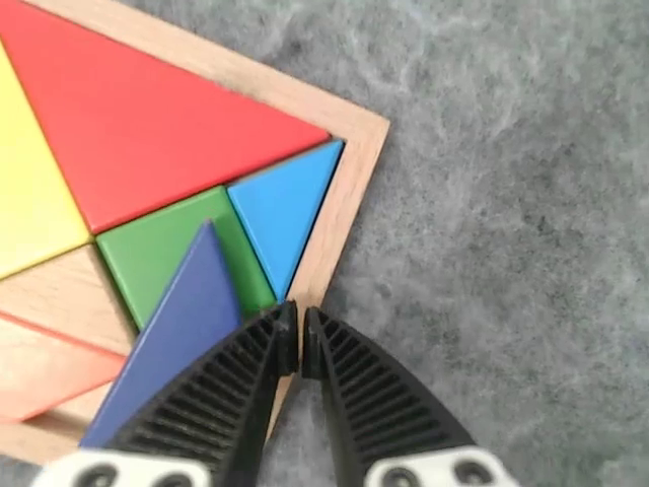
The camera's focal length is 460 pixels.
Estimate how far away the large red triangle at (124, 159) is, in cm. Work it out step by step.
Real span ≈ 4.8 cm
Endpoints: (94, 232), (166, 64)
Apparent span = √((166 − 94)² + (232 − 64)²) = 183 px
Depth = focal length × real span ÷ apparent span = 460 × 4.8 ÷ 183 = 12.1 cm
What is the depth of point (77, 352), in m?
0.121
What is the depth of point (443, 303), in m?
0.144
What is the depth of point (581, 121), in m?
0.147
